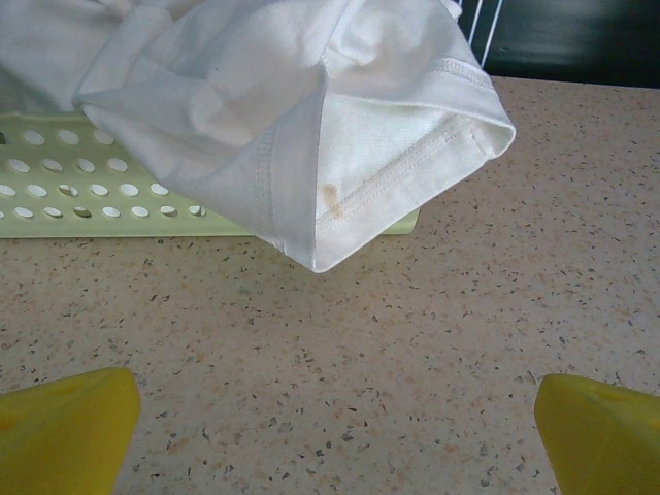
The sleeve at pixel (x=340, y=134) has a depth from the camera of 15.5 centimeters.
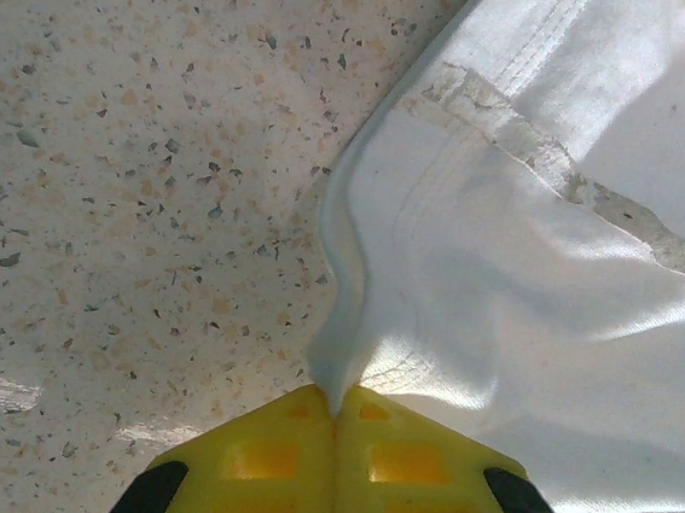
The t-shirt at pixel (x=521, y=304) has a depth from the camera of 13.3 centimeters.
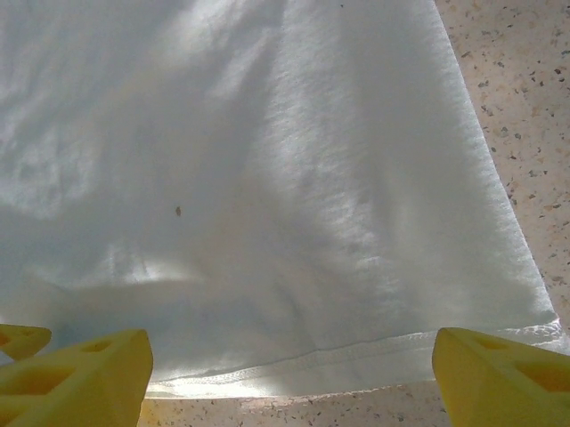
The spot at pixel (x=362, y=347) has a depth from the camera of 16.2 centimeters.
